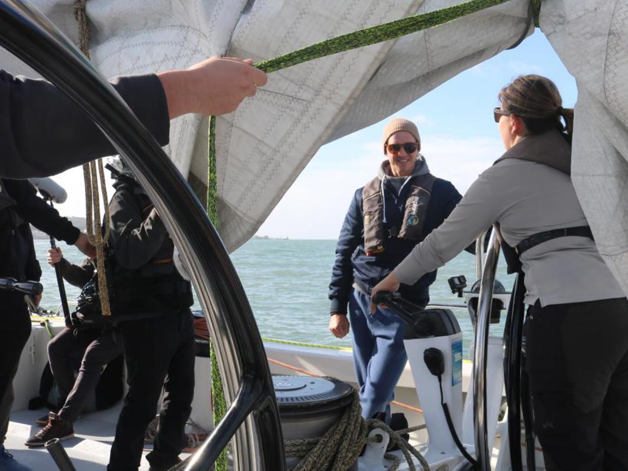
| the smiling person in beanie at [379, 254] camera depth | 14.9 ft |
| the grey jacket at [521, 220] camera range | 10.8 ft |
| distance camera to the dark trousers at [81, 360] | 15.1 ft |
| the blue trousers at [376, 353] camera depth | 14.4 ft |
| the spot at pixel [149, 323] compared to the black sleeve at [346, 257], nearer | the spot at pixel [149, 323] |
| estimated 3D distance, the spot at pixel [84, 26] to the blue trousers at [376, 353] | 7.0 ft |
